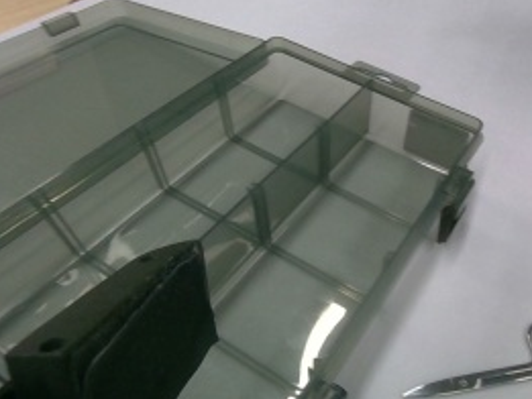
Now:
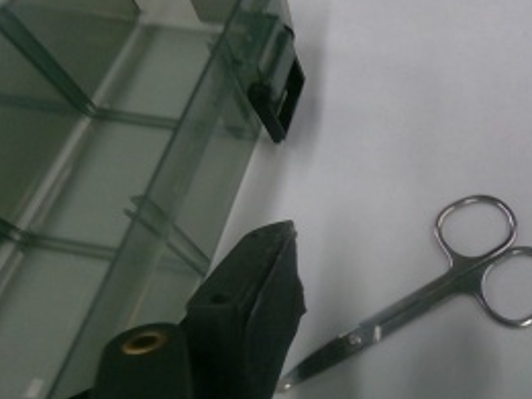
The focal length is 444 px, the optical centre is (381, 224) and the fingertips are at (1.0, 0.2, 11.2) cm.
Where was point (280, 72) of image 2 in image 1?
[463, 203]
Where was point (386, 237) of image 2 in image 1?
[496, 325]
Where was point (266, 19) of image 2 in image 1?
[466, 172]
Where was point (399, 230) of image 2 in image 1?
[505, 324]
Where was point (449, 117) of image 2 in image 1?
out of view
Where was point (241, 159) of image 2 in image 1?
[414, 246]
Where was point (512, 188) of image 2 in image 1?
out of view
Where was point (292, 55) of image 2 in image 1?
[469, 195]
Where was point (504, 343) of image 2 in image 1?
out of view
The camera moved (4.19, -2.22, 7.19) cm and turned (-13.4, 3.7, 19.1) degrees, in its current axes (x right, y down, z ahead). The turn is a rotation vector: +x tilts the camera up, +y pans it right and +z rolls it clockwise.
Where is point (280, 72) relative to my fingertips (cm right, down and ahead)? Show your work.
Same point in image 1: (463, 203)
Lens distortion: small
Corrected for the turn = (463, 203) rotated by (13.4, -3.7, -19.1) degrees = (408, 76)
Shift in x = 408 − 280 = 128 px
Pixels from centre = 408 − 381 = 27 px
Depth = (focal length × move right − pixels from centre × move ahead) ÷ shift = (444 × 4.19 − 27 × 7.19) ÷ 128 = (1860.36 − 194.13) ÷ 128 = 1666.23 ÷ 128 = 13.0 cm
Right of the camera = (x − centre x) × depth ÷ focal length = (280 − 381) × 13.0 ÷ 444 = -3.0 cm
Down from the camera = (y − centre y) × depth ÷ focal length = (72 − 224) × 13.0 ÷ 444 = -4.5 cm
From the fingertips = (right, down, depth) − fingertips = (-3.0, -4.5, 13.0) − (1.0, 0.2, 11.2) = (-4.0, -4.7, 1.8) cm
Is that point where the fingertips would close? no
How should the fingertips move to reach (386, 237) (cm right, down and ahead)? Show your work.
Same point in image 1: (496, 325)
Lens distortion: small
Corrected for the turn = (496, 325) rotated by (13.4, -3.7, -19.1) degrees = (474, 184)
Shift in x = 474 − 386 = 88 px
Pixels from centre = 474 − 381 = 93 px
Depth = (focal length × move right − pixels from centre × move ahead) ÷ shift = (444 × 4.19 − 93 × 7.19) ÷ 88 = (1860.36 − 668.67) ÷ 88 = 1191.69 ÷ 88 = 13.5 cm
Right of the camera = (x − centre x) × depth ÷ focal length = (386 − 381) × 13.5 ÷ 444 = 0.2 cm
Down from the camera = (y − centre y) × depth ÷ focal length = (237 − 224) × 13.5 ÷ 444 = 0.4 cm
From the fingertips = (right, down, depth) − fingertips = (0.2, 0.4, 13.5) − (1.0, 0.2, 11.2) = (-0.8, 0.2, 2.3) cm
Is that point where the fingertips would close? no
